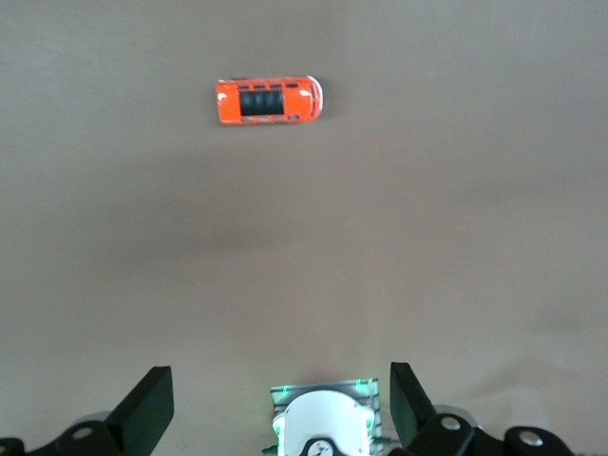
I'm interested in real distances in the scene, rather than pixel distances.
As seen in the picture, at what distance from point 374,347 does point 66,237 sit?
1.688 ft

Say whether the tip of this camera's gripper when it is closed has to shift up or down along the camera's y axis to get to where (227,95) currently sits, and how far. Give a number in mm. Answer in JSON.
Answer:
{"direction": "up", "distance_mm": 217}

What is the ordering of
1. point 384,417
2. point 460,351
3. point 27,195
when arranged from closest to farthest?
point 27,195 → point 460,351 → point 384,417

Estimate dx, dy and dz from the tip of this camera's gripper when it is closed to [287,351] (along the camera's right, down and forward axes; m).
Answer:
(-0.023, 0.143, 0.467)

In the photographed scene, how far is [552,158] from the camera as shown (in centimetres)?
48.6

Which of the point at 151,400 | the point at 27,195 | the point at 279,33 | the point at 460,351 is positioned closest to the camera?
the point at 151,400

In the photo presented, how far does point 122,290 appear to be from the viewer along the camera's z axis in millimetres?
577

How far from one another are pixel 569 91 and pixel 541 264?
24.8 cm

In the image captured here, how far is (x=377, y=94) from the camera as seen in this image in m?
0.454

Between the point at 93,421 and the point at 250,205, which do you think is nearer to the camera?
the point at 93,421

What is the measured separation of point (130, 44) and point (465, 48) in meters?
0.395

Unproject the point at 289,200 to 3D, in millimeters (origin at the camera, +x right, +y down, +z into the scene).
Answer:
(-25, -43, 514)

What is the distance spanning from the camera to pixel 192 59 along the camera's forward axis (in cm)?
43.9

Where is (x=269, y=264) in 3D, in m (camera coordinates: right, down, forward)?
(-0.057, 0.049, 0.558)

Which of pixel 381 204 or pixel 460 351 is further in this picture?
pixel 460 351

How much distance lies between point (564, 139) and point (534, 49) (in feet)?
0.405

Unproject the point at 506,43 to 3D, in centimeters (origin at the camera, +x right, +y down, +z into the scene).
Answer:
(23.5, -22.2, 42.8)

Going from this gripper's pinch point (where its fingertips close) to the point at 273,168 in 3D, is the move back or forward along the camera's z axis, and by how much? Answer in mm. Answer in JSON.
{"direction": "forward", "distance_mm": 331}

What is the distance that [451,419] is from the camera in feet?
0.339

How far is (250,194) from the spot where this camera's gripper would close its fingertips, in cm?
37.1

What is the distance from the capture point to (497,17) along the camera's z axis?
1.368 feet

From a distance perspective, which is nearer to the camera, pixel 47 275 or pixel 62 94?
pixel 62 94

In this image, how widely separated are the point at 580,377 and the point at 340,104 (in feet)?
2.113

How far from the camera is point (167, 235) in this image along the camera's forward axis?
0.537 metres

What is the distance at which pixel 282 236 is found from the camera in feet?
1.763

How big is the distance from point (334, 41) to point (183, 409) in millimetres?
674

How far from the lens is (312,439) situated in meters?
0.597
